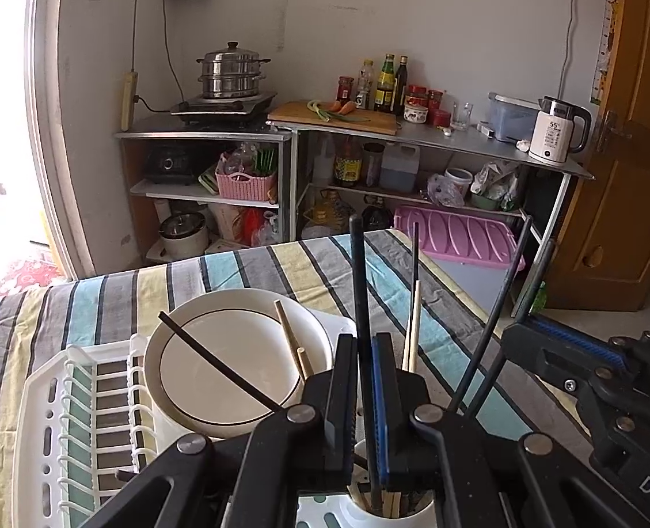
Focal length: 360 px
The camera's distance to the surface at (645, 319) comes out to 1.38 m.
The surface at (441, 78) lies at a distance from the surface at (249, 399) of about 1.51 m.
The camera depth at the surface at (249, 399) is 0.25 m.
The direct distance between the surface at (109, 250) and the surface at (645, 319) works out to 2.77 m.
